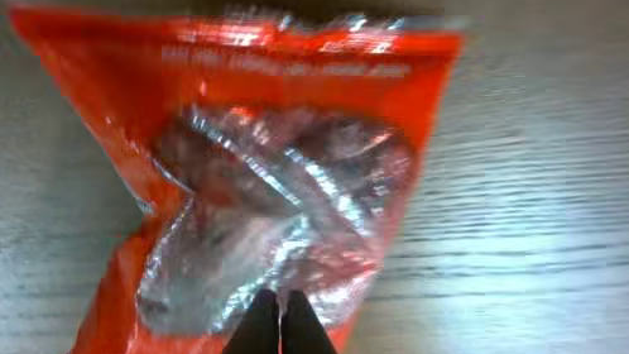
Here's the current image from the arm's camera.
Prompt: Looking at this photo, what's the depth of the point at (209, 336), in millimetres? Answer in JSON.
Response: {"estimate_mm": 146}

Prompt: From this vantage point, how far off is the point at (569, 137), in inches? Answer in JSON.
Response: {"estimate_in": 5.9}

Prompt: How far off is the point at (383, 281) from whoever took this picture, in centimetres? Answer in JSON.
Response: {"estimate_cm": 17.1}

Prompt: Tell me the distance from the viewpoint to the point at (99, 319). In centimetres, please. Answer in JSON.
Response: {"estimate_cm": 15.3}

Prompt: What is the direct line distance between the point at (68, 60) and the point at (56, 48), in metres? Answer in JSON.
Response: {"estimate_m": 0.005}

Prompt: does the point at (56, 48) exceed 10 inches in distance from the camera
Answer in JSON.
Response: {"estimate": false}

